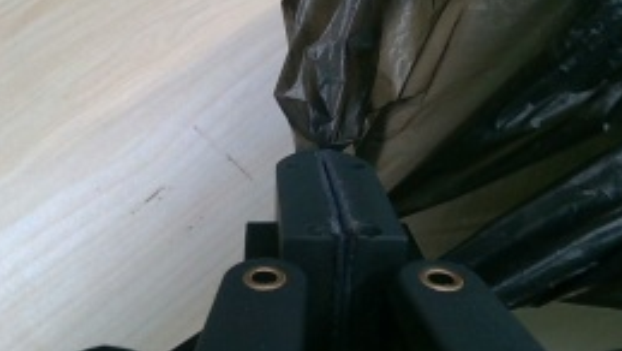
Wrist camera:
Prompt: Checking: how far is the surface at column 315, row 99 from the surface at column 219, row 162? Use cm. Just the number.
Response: 12.5

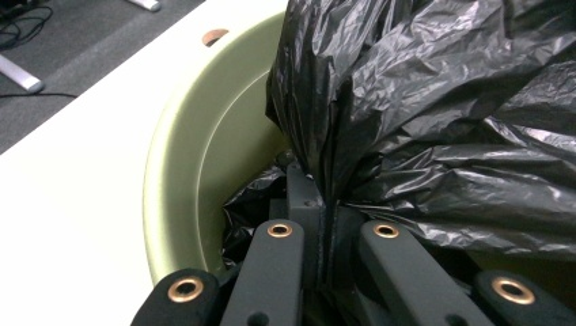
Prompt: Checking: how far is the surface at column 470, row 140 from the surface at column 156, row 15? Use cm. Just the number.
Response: 182.3

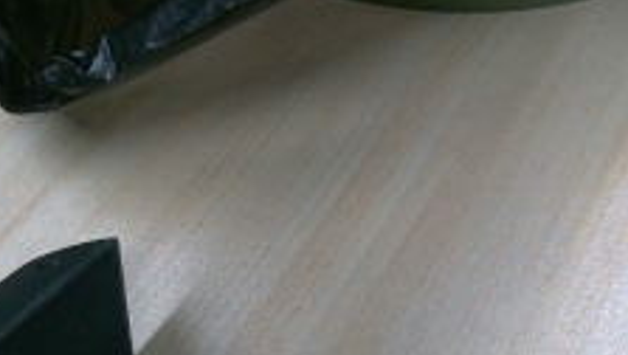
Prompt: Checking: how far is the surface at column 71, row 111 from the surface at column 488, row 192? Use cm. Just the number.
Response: 8.2

